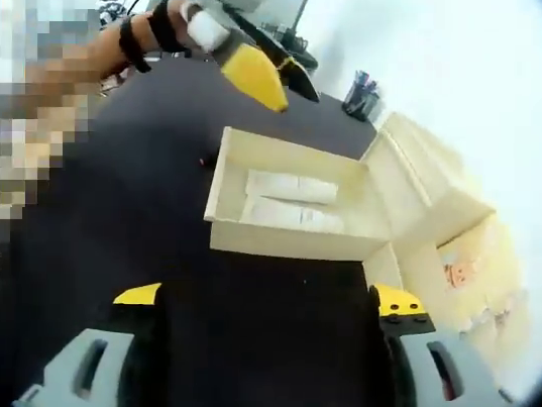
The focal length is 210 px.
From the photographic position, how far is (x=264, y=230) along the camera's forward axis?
17.5 cm

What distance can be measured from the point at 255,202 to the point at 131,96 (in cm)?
32.6

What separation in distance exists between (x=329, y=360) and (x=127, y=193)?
269mm

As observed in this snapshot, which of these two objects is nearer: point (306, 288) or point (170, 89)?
point (306, 288)

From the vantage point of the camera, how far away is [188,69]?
0.450 metres

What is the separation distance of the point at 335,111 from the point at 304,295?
519mm

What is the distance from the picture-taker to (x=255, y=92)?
116mm

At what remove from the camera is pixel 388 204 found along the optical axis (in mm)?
222

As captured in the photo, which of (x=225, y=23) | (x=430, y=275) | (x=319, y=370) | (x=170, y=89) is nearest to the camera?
(x=225, y=23)

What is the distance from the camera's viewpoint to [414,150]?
0.608 ft

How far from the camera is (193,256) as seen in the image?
0.187m

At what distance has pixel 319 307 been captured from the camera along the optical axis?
0.633 ft

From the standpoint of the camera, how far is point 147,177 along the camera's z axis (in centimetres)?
22.0

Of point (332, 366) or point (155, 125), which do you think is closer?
point (332, 366)

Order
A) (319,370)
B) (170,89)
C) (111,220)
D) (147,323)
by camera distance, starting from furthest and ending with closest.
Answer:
(170,89) > (111,220) > (319,370) > (147,323)

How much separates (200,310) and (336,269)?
0.152 metres

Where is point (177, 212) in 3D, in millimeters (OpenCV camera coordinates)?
(-98, 10, 208)

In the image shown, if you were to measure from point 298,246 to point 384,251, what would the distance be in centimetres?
10.2

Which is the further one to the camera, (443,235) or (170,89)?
(170,89)

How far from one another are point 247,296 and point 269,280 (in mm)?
28

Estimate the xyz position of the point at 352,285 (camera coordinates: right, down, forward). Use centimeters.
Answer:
(9.3, 9.5, 22.0)

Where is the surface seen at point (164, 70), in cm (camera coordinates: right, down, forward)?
(-27.2, -33.3, 41.4)

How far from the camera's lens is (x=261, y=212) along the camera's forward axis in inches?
9.20
